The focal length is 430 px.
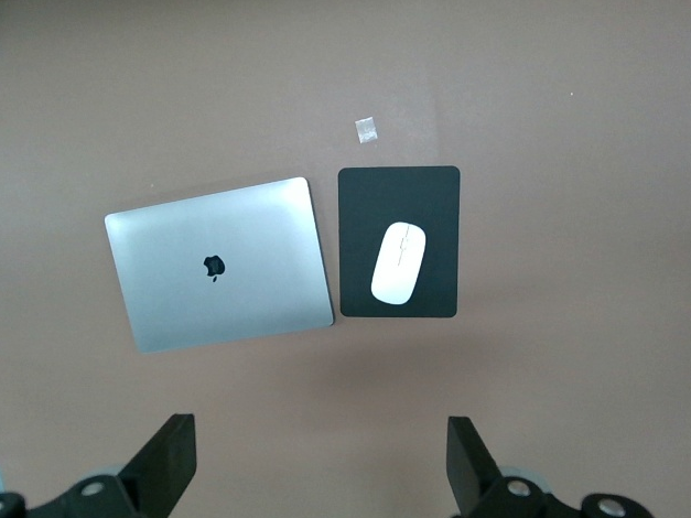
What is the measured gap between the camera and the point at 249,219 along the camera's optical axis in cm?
59.0

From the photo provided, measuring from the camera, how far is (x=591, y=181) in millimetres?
548

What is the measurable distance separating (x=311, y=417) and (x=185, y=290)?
0.863 ft

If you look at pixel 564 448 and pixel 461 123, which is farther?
pixel 564 448

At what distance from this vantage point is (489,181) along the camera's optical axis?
0.56 meters

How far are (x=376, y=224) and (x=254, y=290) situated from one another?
195mm

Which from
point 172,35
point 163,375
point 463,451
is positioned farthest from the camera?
point 163,375

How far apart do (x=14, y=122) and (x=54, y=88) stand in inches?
3.18

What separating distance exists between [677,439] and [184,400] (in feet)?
2.34

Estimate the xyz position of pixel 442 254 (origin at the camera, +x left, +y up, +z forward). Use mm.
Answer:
(-132, 7, 582)

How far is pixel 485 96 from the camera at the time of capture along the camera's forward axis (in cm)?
54.7

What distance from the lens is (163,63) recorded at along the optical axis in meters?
0.58

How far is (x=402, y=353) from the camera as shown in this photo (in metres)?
0.61

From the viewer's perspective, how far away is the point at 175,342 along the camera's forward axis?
0.63 m

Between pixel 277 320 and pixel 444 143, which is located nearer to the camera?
pixel 444 143

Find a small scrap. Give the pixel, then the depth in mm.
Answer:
(367,129), 569 mm

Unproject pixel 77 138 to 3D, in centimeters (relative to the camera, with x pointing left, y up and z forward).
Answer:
(38.4, 17.3, 61.3)

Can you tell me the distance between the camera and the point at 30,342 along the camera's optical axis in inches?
26.32
